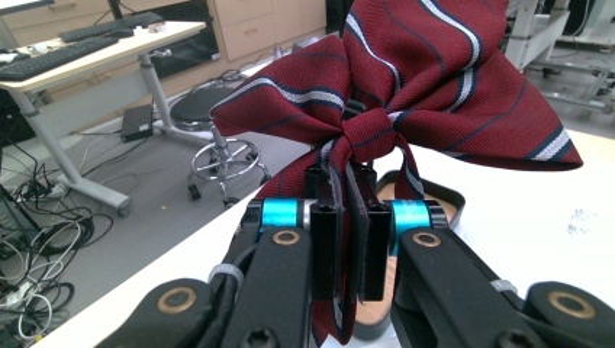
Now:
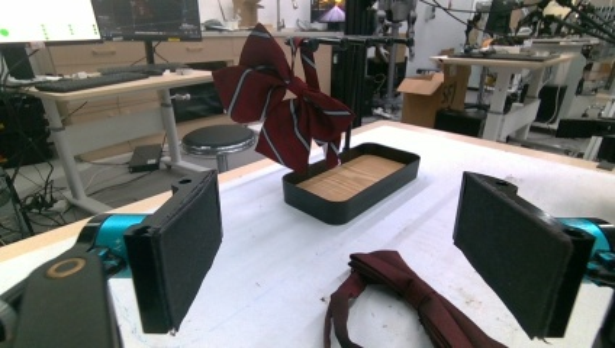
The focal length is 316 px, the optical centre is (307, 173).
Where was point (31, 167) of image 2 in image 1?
[19, 145]
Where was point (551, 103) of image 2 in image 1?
[581, 11]
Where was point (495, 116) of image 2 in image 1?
[518, 42]
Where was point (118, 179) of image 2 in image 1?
[112, 150]
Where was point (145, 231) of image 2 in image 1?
on the gripper
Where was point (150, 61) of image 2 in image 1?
[117, 16]
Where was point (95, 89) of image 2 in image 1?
[57, 70]
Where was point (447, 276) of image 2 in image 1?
out of view
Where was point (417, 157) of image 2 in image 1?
[462, 199]
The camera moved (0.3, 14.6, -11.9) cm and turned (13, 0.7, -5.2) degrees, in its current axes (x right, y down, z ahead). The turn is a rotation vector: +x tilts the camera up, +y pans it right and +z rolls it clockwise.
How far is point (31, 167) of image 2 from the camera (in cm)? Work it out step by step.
In image 1: (19, 145)
Lens distortion: small
With the camera's turn undone = (19, 145) rotated by (-13, -0.7, 5.2) degrees = (13, 190)
Parallax in y = 190 − 167 = 23 px
Pixels from centre = 190 − 173 = 17 px
Depth = (focal length × move down − pixels from centre × move ahead) / parallax = (316 × 14.6 − 17 × (-11.9)) / 23 = (4613.6 − (-202.3)) / 23 = 4815.9 / 23 = 209.4 cm
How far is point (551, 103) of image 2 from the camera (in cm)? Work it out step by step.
In image 1: (581, 11)
Lens distortion: small
With the camera's turn undone = (581, 11) rotated by (-13, -0.7, 5.2) degrees = (564, 117)
Parallax in y = 117 − 103 = 14 px
Pixels from centre = 117 − 173 = -56 px
Depth = (focal length × move down − pixels from centre × move ahead) / parallax = (316 × 14.6 − (-56) × (-11.9)) / 14 = (4613.6 − 666.4) / 14 = 3947.2 / 14 = 281.9 cm
